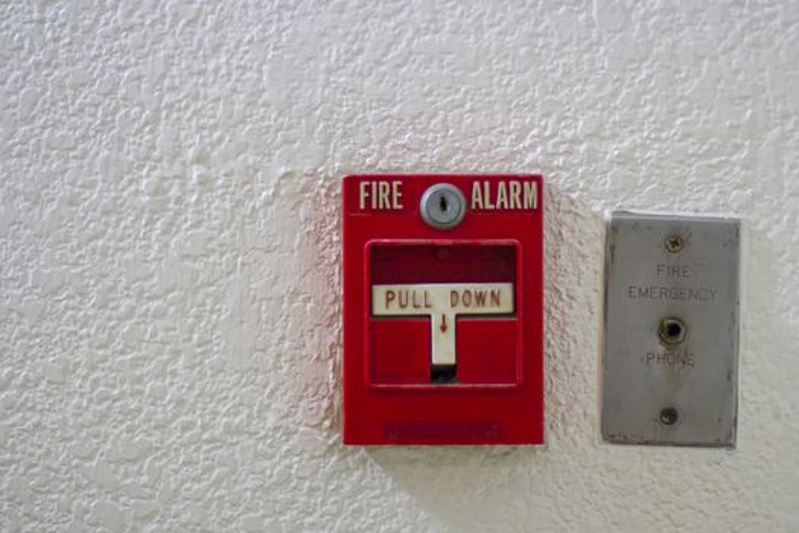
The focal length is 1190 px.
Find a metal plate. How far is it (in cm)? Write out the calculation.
Position in the image: (670, 331)
Endpoints: (670, 443), (673, 215)
Apparent size = sqrt((673 - 670)**2 + (443 - 215)**2) = 228 px
Actual size ~ 11.5 cm
Distance from the camera = focal length * actual size / apparent size = 1190 * 11.5 / 228 = 60.0 cm
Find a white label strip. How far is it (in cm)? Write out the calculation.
Position in the image: (442, 308)
Endpoints: (372, 308), (512, 306)
Apparent size = sqrt((512 - 372)**2 + (308 - 306)**2) = 140 px
Actual size ~ 6.8 cm
Distance from the camera = focal length * actual size / apparent size = 1190 * 6.8 / 140 = 57.8 cm
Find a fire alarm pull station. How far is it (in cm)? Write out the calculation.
Position in the image: (443, 309)
Endpoints: (443, 175), (443, 443)
Apparent size = 443 - 175 = 268 px
Actual size ~ 13.1 cm
Distance from the camera = focal length * actual size / apparent size = 1190 * 13.1 / 268 = 58.2 cm
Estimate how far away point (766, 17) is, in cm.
60.3
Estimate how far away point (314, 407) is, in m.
0.605
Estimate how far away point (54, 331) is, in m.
0.609
